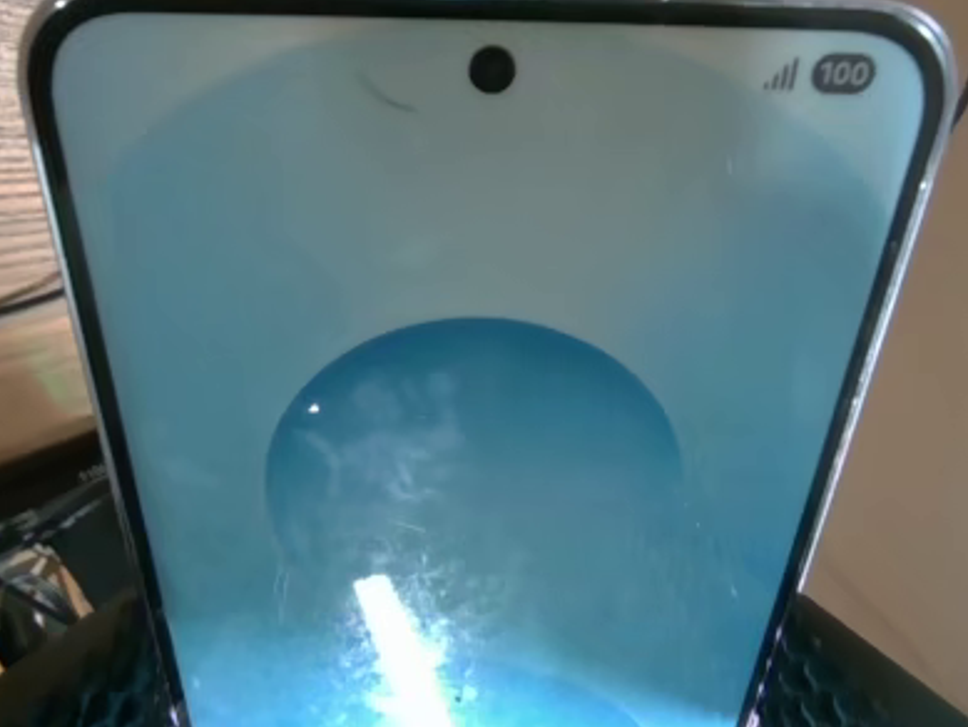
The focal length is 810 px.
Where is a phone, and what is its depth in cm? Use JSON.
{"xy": [484, 227], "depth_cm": 6.5}
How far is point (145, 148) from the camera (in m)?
0.062
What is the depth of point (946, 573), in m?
0.745
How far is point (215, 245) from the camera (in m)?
0.065
